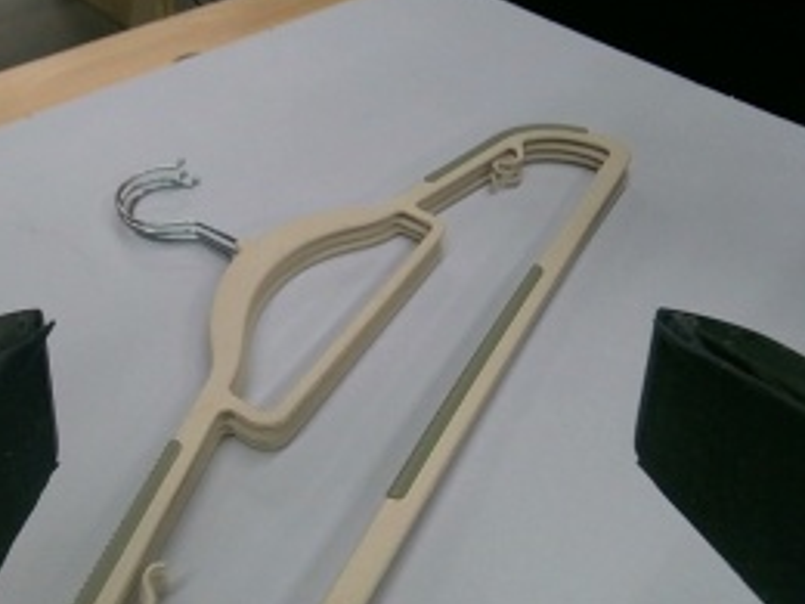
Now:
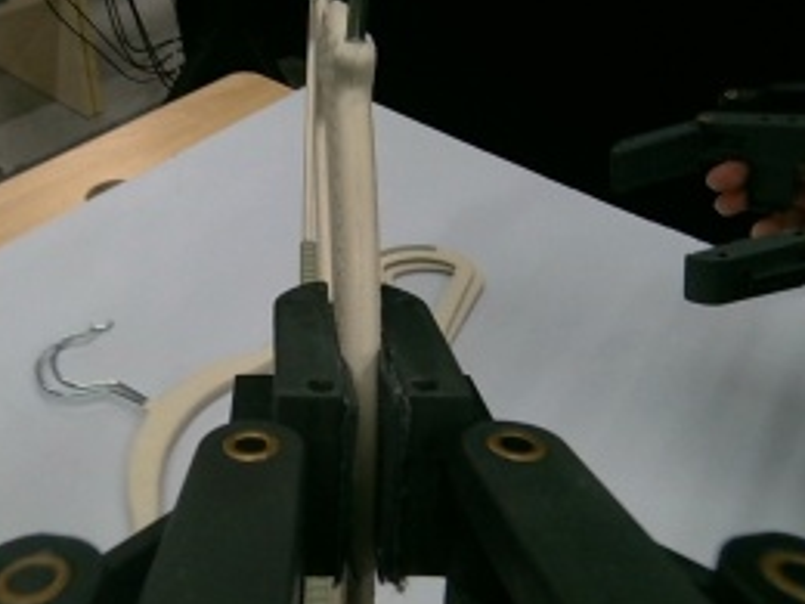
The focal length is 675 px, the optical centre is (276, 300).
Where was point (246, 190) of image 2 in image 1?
[351, 65]
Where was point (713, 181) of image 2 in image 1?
moved
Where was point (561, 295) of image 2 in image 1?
[721, 198]
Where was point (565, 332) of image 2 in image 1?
[727, 236]
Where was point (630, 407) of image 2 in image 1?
out of view
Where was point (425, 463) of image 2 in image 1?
on the gripper
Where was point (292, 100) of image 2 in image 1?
out of view
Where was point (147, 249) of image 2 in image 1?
[239, 112]
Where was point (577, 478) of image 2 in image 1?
on the gripper
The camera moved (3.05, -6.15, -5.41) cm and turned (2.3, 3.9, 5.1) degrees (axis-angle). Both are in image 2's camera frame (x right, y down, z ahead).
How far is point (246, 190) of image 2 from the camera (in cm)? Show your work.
Same point in image 1: (351, 65)
Lens distortion: small
Corrected for the turn = (351, 65) rotated by (-2.3, -3.9, -5.1) degrees = (285, 92)
Disparity in y = 92 - 190 = -98 px
Pixels from centre = 92 - 300 = -208 px
Depth = (focal length × move down - pixels from centre × move ahead) / disparity = (675 × (-6.15) - (-208) × (-5.41)) / (-98) = (-4151.25 - 1125.28) / (-98) = -5276.53 / (-98) = 53.8 cm
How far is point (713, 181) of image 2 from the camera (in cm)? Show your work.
Same point in image 1: it moved, so can't triangulate
Depth ≈ 31.5 cm
